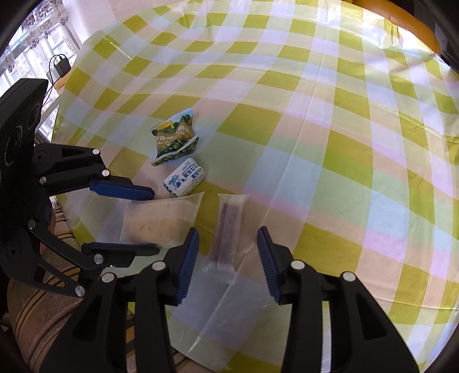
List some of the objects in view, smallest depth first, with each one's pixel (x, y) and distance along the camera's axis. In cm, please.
1. blue white wrapped candy: [181, 182]; 14.2 cm
2. green snack packet: [175, 139]; 15.7 cm

